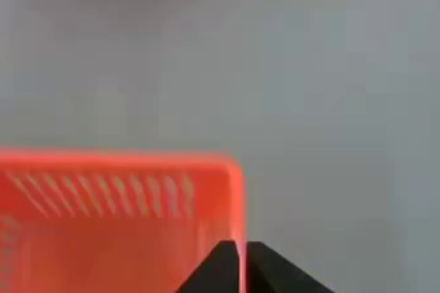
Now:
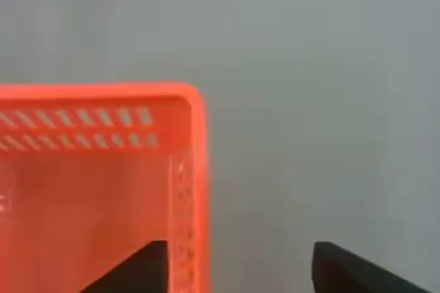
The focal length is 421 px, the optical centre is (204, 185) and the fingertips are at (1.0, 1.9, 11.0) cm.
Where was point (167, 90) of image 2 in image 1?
[212, 162]
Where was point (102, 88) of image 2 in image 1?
[158, 159]
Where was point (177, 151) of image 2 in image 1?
[207, 219]
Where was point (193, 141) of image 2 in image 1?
[231, 211]
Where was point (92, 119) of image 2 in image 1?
[142, 188]
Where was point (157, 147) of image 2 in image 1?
[191, 217]
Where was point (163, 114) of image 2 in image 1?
[204, 184]
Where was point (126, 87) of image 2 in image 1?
[178, 158]
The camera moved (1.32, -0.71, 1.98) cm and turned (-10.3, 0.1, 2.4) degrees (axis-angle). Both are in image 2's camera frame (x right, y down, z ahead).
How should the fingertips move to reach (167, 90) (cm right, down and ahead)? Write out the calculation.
Match in image 1: (212, 162)
Lens distortion: small
With the camera's turn undone = (212, 162) rotated by (10.3, -0.1, -2.4) degrees = (209, 84)
Parallax in x = 209 - 167 = 42 px
Pixels from centre = 209 - 204 = 5 px
Depth = (focal length * move right - pixels from centre * move ahead) / parallax = (421 * 1.32 - 5 * 1.98) / 42 = (555.72 - 9.9) / 42 = 545.82 / 42 = 13.0 cm
Right of the camera = (x - centre x) * depth / focal length = (167 - 204) * 13.0 / 421 = -1.1 cm
Down from the camera = (y - centre y) * depth / focal length = (90 - 185) * 13.0 / 421 = -2.9 cm
From the fingertips = (right, down, depth) - fingertips = (-1.1, -2.9, 13.0) - (1.0, 1.9, 11.0) = (-2.1, -4.8, 2.0) cm
Between the fingers? no
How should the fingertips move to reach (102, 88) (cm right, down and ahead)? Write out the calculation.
Match in image 1: (158, 159)
Lens distortion: small
With the camera's turn undone = (158, 159) rotated by (10.3, -0.1, -2.4) degrees = (153, 83)
Parallax in x = 153 - 102 = 51 px
Pixels from centre = 153 - 204 = -51 px
Depth = (focal length * move right - pixels from centre * move ahead) / parallax = (421 * 1.32 - (-51) * 1.98) / 51 = (555.72 - (-100.98)) / 51 = 656.7 / 51 = 12.9 cm
Right of the camera = (x - centre x) * depth / focal length = (102 - 204) * 12.9 / 421 = -3.1 cm
Down from the camera = (y - centre y) * depth / focal length = (88 - 185) * 12.9 / 421 = -3.0 cm
From the fingertips = (right, down, depth) - fingertips = (-3.1, -3.0, 12.9) - (1.0, 1.9, 11.0) = (-4.1, -4.9, 1.9) cm
Between the fingers? no
